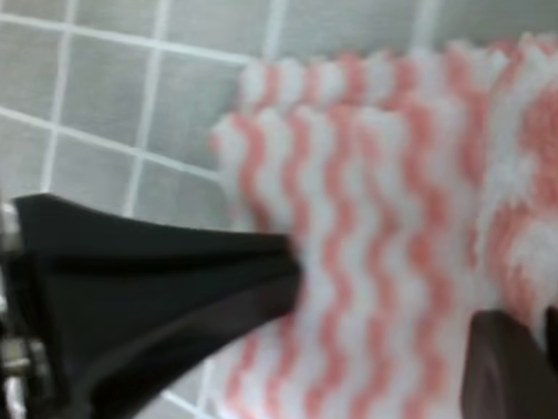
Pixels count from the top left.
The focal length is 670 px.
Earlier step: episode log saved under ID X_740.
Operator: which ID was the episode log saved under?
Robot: X_740
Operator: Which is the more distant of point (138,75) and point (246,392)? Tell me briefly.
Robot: Probably point (138,75).
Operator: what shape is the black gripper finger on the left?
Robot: Tapered, with a blunt tip
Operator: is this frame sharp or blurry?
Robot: It's blurry, with soft edges across the frame.
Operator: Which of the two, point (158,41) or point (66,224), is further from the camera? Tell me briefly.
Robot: My answer is point (158,41).
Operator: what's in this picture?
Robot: A black gripper at a folded red and white wavy-striped cloth on a grey surface with a white grid.
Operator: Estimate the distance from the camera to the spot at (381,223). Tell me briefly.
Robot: The spot at (381,223) sits about 16.4 centimeters away.
